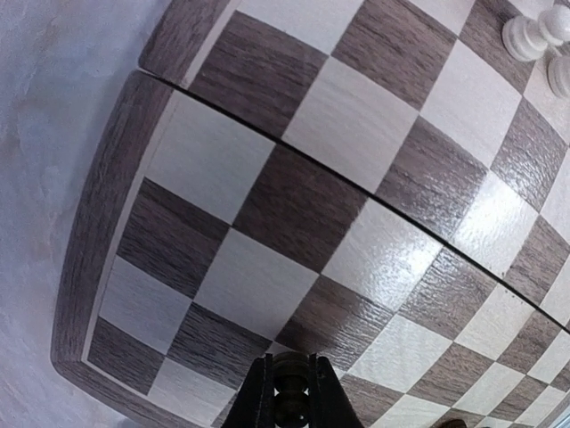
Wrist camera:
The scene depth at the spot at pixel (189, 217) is 92 mm.
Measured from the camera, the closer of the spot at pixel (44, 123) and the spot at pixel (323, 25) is the spot at pixel (323, 25).
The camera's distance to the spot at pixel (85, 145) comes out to 112 mm.
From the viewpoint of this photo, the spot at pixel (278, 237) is 93 mm away.
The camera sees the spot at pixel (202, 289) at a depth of 98 mm.
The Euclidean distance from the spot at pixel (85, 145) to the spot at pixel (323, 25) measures 104 mm.
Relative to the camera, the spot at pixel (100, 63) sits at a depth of 104 mm.
